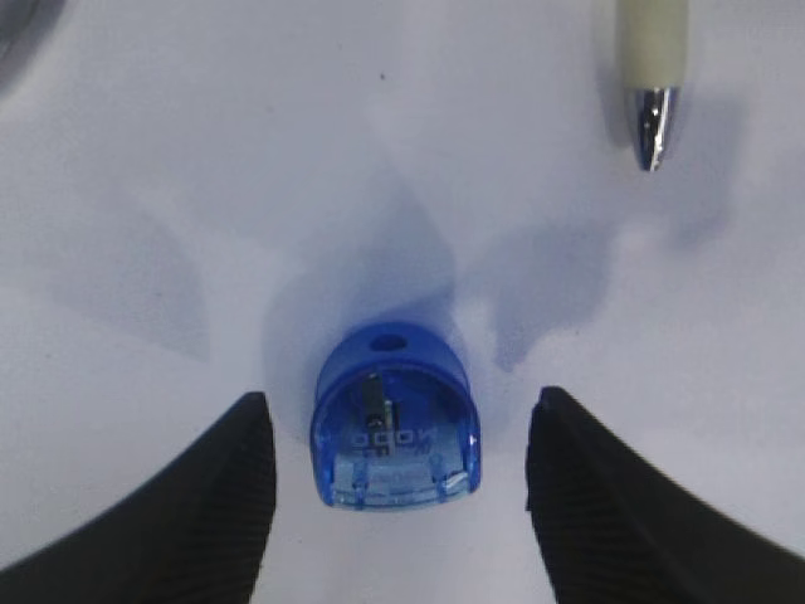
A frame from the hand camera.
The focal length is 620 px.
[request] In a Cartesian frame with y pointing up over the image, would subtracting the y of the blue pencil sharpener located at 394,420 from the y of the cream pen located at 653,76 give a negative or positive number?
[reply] positive
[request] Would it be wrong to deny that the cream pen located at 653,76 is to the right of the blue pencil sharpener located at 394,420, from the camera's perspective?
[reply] yes
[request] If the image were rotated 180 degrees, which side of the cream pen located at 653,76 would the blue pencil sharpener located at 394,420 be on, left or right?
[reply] right
